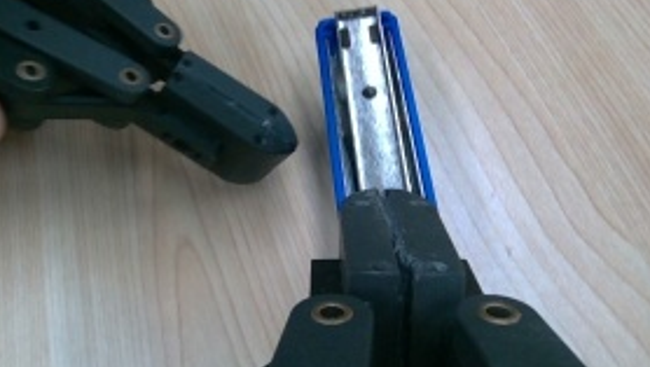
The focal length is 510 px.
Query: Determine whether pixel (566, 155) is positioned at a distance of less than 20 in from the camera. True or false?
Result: True.
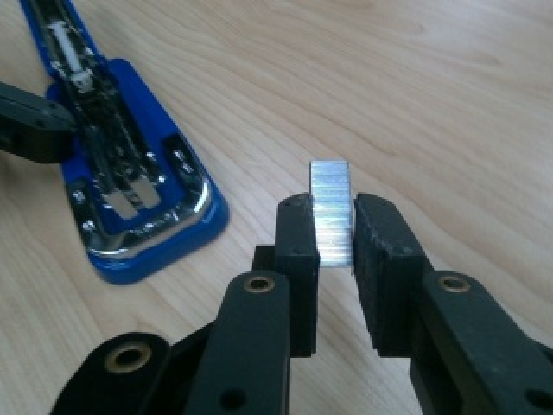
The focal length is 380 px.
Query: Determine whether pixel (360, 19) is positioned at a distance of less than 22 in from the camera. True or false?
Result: True.
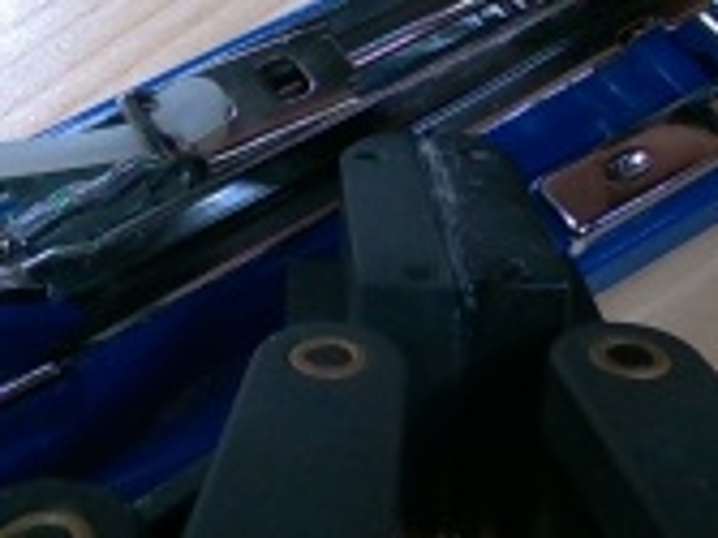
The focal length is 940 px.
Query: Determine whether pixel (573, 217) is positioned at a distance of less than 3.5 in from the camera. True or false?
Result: False.
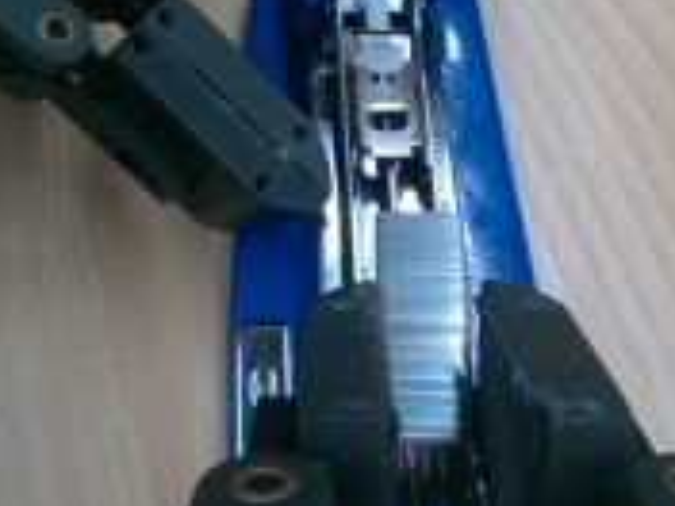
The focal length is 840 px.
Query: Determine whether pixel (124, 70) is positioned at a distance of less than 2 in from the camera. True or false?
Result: False.
